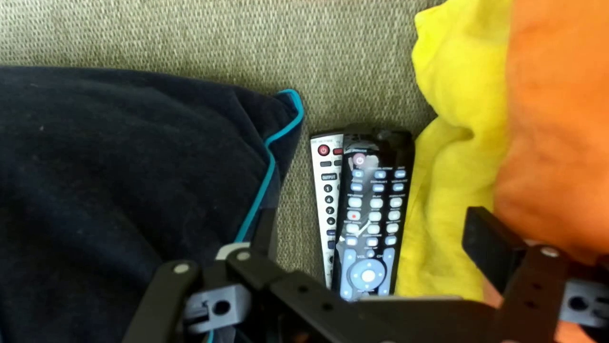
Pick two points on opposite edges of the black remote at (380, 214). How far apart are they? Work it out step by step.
Actual span ≈ 4.7 cm
Edge pixels: (337, 211), (405, 216)
Apparent span = √((405 − 337)² + (216 − 211)²) = 68 px
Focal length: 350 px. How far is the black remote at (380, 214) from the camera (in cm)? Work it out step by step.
Distance from the camera = focal length × actual span ÷ apparent span = 350 × 4.7 ÷ 68 = 24.2 cm
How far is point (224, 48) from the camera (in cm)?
23.8
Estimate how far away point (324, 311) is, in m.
0.08
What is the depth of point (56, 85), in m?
0.16
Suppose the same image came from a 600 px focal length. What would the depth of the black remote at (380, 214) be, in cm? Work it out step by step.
Distance from the camera = focal length × actual span ÷ apparent span = 600 × 4.7 ÷ 68 = 41.5 cm
